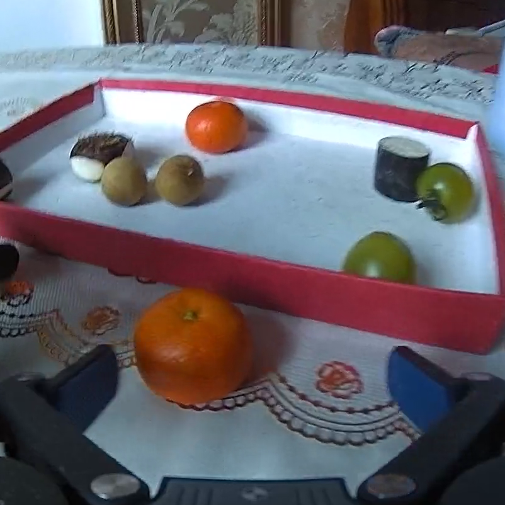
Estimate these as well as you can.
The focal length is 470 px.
(1) In the picture, would the orange at pixel <191, 339> be moved right or left to get to the dark green tomato at pixel <447, 194>?
Solution: Right
(2) Which way, up or down in the image, would the dark green tomato at pixel <447, 194> have to slide to end up at the orange at pixel <191, 339>?
Solution: Down
(3) Does the orange at pixel <191, 339> measure over 2cm across? Yes or no?
Solution: Yes
(4) Which way, left or right, should the dark green tomato at pixel <447, 194> be dragged across the image to reach the tray at pixel <275, 223>?
Solution: Left
(5) If the dark green tomato at pixel <447, 194> stays put, does the orange at pixel <191, 339> need a nudge closer to the camera or farther from the camera to meet it?
Solution: Farther
(6) Down or up in the picture: which way must the tray at pixel <275, 223> go to end up at the orange at pixel <191, 339>?
Solution: Down
